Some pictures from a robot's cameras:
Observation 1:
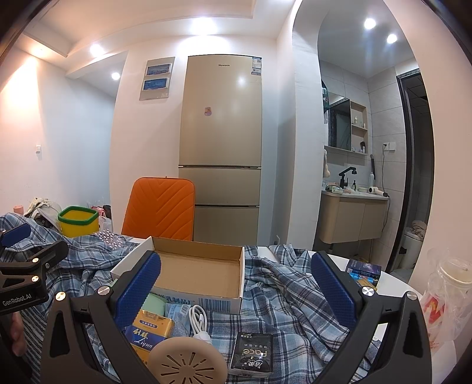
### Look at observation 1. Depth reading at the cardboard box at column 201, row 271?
The cardboard box at column 201, row 271 sits about 363 millimeters away.

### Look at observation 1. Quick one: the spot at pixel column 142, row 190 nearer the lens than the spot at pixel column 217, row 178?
yes

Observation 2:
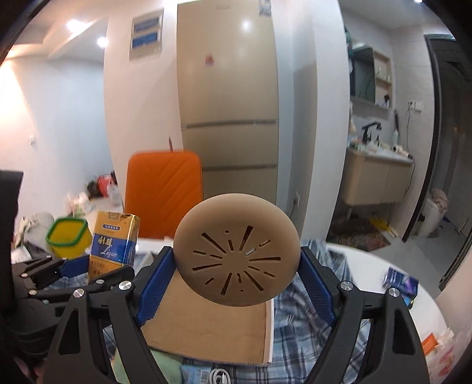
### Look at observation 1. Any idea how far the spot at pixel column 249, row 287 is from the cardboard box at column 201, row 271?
I'd say 110 millimeters.

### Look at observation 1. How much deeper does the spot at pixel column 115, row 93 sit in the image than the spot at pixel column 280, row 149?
Just about 965 millimeters.

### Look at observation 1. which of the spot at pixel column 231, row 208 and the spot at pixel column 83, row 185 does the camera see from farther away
The farther one is the spot at pixel column 83, row 185.

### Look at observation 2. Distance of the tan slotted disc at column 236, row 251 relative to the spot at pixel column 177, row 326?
That's roughly 239 millimeters.

